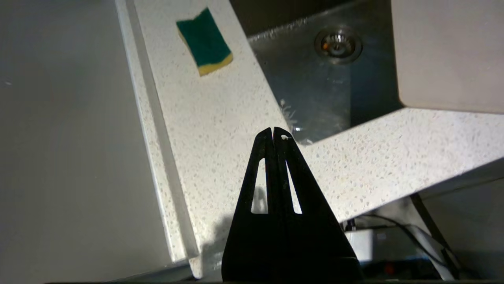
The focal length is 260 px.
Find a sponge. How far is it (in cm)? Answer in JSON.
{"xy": [198, 30], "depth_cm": 37.3}
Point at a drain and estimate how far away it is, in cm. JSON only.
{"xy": [338, 43], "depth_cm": 63.7}
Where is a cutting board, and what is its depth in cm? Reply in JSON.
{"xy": [449, 30], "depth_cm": 37.0}
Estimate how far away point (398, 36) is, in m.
0.38
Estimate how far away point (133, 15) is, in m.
0.38
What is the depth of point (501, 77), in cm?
33.8
